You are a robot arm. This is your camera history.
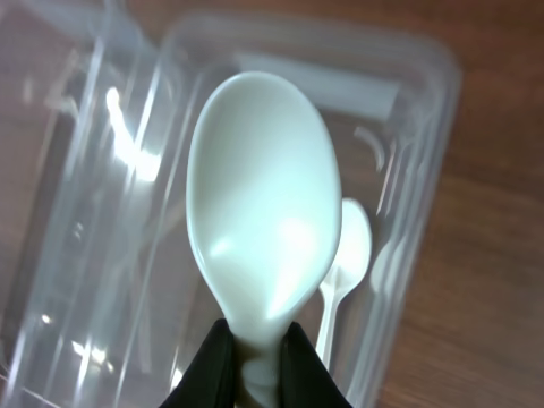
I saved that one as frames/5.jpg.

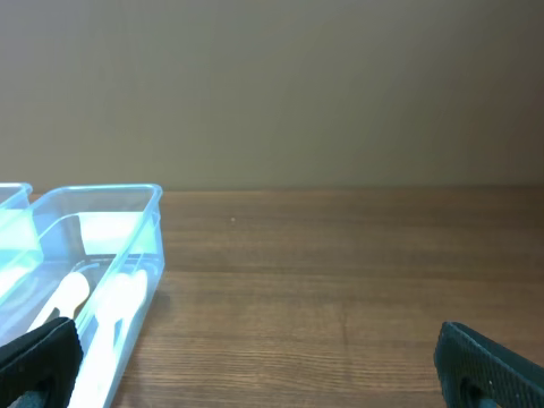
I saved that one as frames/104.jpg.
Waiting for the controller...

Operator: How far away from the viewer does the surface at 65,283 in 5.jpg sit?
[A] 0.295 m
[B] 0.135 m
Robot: [A] 0.295 m
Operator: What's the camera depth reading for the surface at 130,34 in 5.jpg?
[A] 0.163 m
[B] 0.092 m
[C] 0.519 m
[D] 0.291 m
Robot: [D] 0.291 m
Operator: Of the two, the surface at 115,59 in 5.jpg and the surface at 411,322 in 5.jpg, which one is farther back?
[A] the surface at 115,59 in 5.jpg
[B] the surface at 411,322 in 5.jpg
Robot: [A] the surface at 115,59 in 5.jpg
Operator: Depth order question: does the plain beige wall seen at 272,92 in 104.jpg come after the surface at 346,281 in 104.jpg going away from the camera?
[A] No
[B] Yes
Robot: [B] Yes
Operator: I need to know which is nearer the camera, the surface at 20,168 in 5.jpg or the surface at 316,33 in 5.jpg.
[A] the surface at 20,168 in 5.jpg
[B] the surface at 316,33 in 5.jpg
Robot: [B] the surface at 316,33 in 5.jpg
